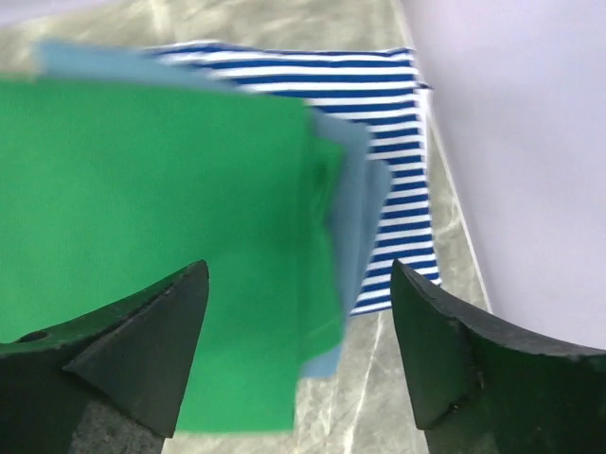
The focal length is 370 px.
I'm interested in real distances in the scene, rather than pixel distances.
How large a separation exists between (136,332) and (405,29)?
0.285 m

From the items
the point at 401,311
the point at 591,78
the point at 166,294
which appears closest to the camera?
the point at 166,294

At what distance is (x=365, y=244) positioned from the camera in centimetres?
22.6

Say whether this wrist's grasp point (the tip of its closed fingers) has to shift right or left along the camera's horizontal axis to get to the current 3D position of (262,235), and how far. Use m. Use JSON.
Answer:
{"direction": "left", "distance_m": 0.020}

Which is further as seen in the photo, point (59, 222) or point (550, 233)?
point (550, 233)

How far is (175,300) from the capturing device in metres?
0.115

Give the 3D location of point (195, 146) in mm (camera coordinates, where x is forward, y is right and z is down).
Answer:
(189, -59, -40)

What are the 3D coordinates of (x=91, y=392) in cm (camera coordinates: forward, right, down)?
(7.2, -4.3, 3.3)

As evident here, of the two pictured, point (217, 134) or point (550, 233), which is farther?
point (550, 233)

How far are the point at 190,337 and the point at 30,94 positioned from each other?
13.0cm

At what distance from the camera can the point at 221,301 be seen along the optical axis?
19.4 cm

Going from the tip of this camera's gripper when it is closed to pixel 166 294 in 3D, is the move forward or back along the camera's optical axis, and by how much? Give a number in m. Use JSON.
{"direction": "back", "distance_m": 0.042}

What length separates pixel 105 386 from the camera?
77 mm

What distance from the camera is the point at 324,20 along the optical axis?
261mm

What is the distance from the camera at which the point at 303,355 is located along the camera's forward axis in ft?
0.667

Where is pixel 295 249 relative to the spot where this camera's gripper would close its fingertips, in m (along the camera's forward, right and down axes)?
(0.053, -0.003, -0.005)

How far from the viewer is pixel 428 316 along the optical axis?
0.325 ft

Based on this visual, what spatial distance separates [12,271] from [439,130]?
0.291 meters

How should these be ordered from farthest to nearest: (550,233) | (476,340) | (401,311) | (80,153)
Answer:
(550,233), (80,153), (401,311), (476,340)

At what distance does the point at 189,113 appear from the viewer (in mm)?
187

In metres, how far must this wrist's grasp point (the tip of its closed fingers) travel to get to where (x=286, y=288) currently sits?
0.054

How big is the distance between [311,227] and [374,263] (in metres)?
0.084

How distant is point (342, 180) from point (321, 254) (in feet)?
0.149

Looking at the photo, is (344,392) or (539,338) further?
(344,392)

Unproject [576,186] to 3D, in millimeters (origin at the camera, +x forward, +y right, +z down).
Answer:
(235, 169, -25)

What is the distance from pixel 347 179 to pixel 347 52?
100 mm

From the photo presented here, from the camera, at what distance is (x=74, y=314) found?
17.8cm
